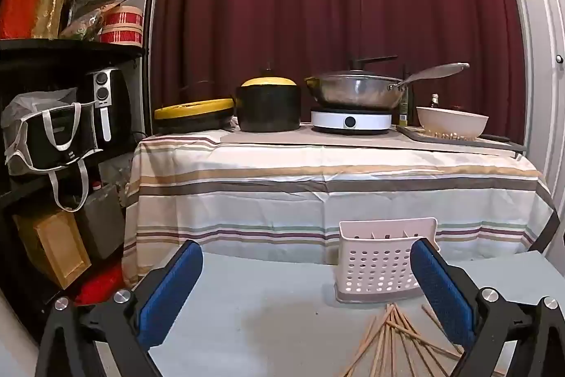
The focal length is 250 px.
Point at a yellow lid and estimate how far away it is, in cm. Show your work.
Pixel: (277, 81)
Endpoints: (245, 81), (292, 81)
Size in the image = 292 - 245 = 47 px
Actual size ~ 14.6 cm
Depth = focal length * actual size / size in the image = 250 * 14.6 / 47 = 77.7 cm
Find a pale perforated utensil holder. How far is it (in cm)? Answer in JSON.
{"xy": [373, 272], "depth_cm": 40.4}
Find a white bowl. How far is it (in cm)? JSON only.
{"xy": [469, 125], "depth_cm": 58.4}
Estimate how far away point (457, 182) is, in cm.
54.6
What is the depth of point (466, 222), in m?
0.57
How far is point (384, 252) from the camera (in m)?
0.39
